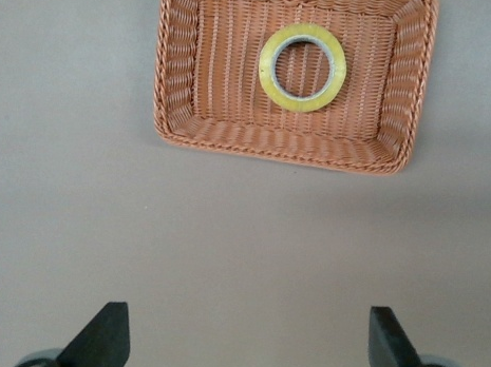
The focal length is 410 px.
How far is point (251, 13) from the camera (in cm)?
56.8
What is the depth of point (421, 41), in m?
0.51
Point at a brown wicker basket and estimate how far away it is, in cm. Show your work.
Position in the image: (226, 1)
Opposite edges: (159, 43), (424, 81)
Apparent size = sqrt((424 - 159)^2 + (81 - 43)^2) = 268 px
True size: about 34.3 cm
Distance from the camera = focal length * true size / apparent size = 410 * 34.3 / 268 = 52.5 cm
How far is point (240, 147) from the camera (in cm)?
55.5
